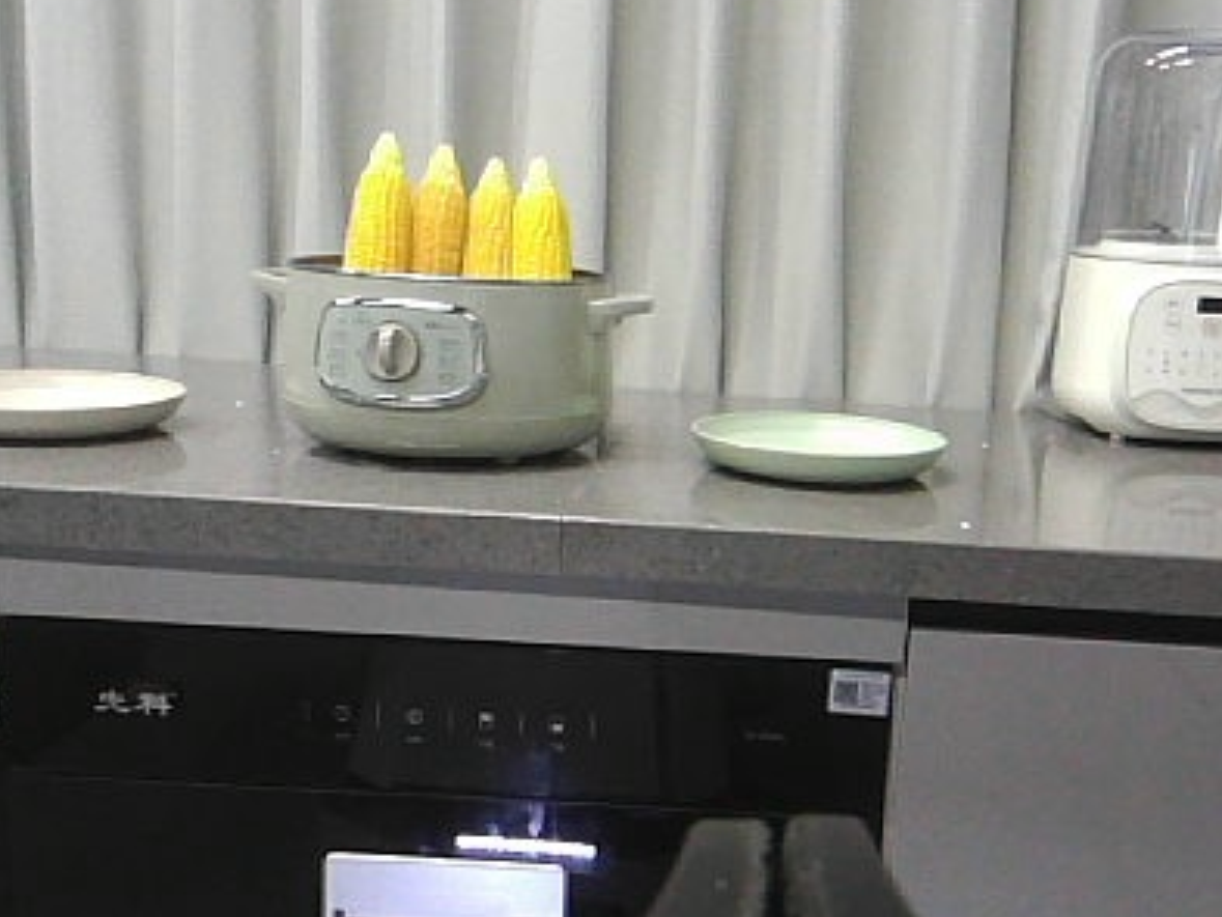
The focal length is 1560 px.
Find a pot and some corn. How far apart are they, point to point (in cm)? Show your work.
Pot: at (399, 365), depth ~ 106.2 cm
Corn: at (380, 222), depth ~ 119.0 cm
Gap across the image ~ 13.2 cm
Depth gap = 119.0 - 106.2 = 12.8 cm
Total distance = sqrt(gap across the image**2 + depth gap**2) = sqrt(13.2**2 + 12.8**2) = 18.4 cm
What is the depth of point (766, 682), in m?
1.02
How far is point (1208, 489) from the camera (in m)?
1.22
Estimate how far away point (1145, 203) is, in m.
1.47
